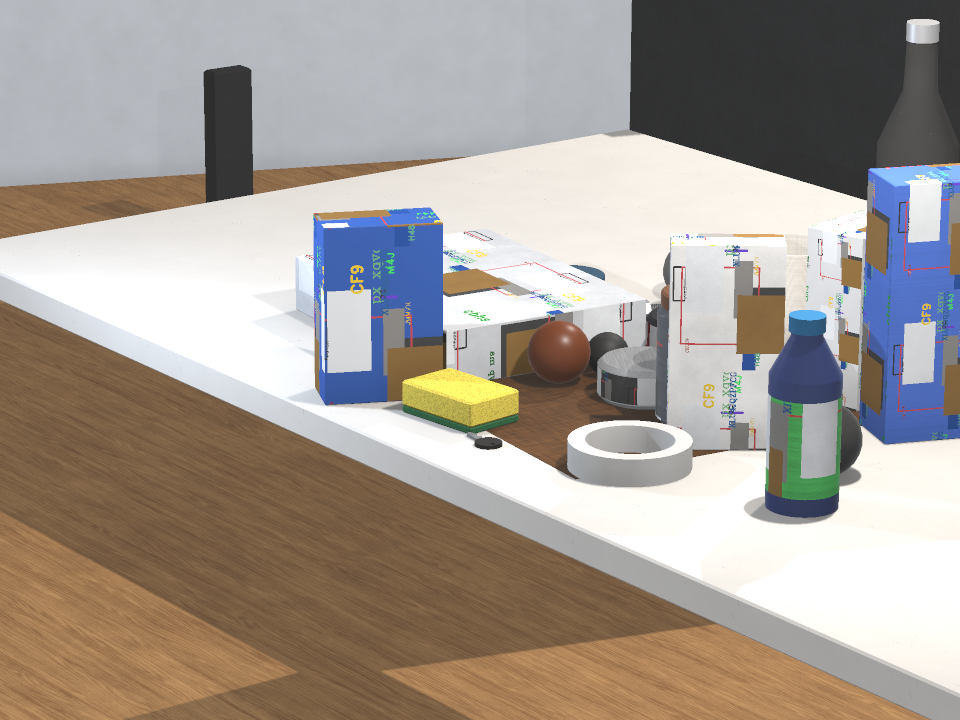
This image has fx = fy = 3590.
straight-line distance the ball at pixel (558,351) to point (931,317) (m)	0.35
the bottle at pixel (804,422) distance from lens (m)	2.87
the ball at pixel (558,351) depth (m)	3.21
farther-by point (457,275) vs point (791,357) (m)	0.51
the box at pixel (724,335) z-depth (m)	3.03
